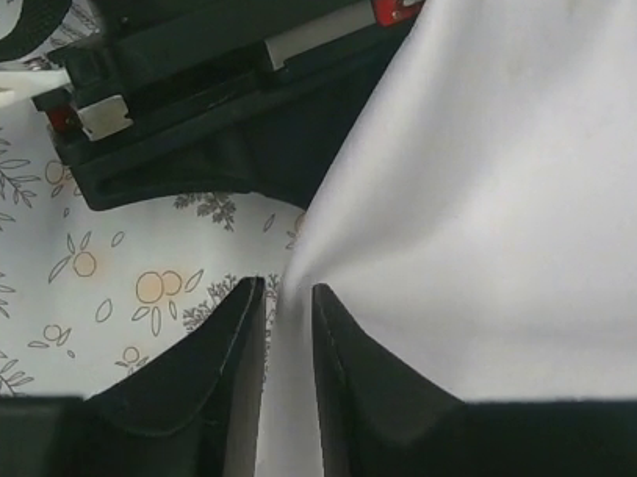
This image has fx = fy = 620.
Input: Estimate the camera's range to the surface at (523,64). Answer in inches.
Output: 7.9 in
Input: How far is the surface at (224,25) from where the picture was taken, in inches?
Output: 5.0 in
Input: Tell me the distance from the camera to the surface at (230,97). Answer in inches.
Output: 5.5 in
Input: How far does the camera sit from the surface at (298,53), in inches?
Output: 5.5 in
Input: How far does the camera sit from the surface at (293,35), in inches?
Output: 5.4 in
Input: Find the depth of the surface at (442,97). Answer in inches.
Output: 6.8 in
